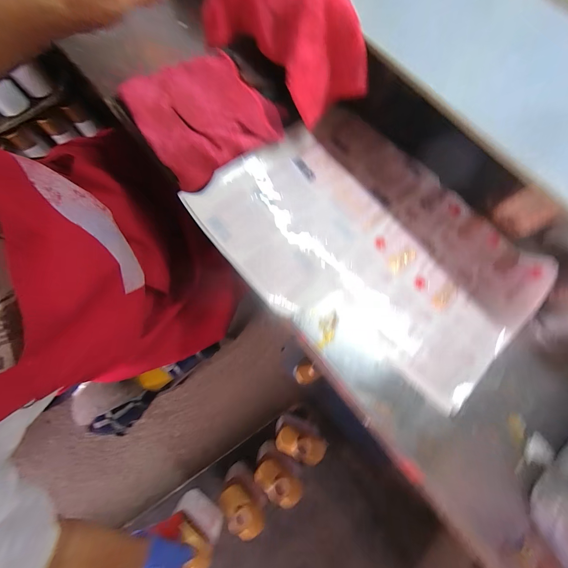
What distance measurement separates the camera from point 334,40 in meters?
0.289

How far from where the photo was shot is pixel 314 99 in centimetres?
33.5

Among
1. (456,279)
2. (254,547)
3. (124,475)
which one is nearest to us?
(456,279)

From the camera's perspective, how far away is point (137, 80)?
13.19 inches

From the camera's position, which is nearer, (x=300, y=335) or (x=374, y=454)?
(x=300, y=335)

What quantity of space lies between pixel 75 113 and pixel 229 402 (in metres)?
0.893

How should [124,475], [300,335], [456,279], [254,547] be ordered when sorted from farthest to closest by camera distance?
[124,475] → [254,547] → [456,279] → [300,335]

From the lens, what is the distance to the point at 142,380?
523mm

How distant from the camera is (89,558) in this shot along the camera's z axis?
327 mm

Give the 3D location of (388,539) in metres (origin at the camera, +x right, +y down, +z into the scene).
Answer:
(0.271, 0.661, 0.685)

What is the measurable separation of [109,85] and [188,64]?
0.598ft

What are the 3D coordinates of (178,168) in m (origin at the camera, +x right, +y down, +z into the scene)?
(-0.128, -0.140, 0.320)

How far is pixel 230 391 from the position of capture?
33.87 inches

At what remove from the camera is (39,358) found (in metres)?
0.211

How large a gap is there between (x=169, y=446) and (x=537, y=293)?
0.965m

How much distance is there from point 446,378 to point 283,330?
2.031ft

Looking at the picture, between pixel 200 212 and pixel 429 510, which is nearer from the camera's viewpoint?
pixel 200 212

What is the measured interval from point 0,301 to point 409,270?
415mm

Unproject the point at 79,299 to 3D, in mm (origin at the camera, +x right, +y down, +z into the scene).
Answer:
(-190, 14, 246)

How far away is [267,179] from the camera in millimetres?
359

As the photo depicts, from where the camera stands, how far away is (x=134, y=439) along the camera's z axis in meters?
0.822

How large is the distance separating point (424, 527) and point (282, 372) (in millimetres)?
527
